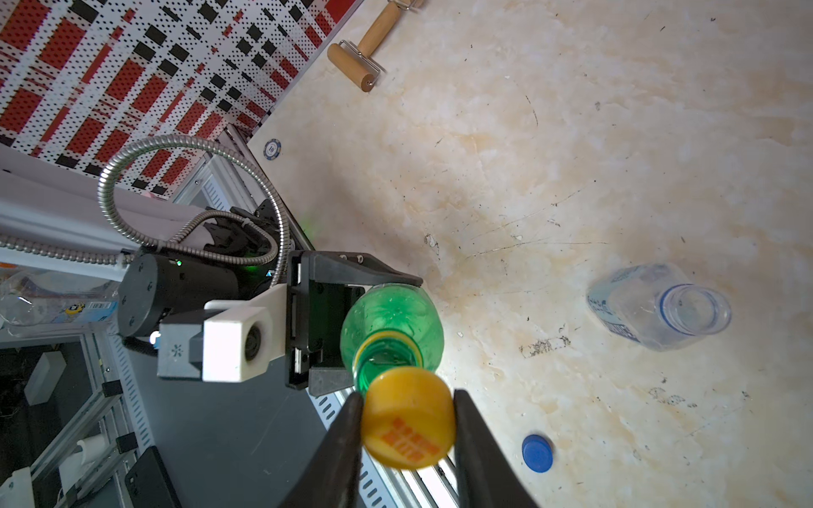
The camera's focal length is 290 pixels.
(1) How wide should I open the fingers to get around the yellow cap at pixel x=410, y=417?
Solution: Approx. 2.7 centimeters.
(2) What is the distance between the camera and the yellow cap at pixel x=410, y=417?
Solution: Approx. 8.1 centimeters.
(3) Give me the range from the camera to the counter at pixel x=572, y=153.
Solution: Approx. 36.7 centimeters.
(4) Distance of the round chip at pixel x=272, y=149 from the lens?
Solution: Approx. 54.8 centimeters.
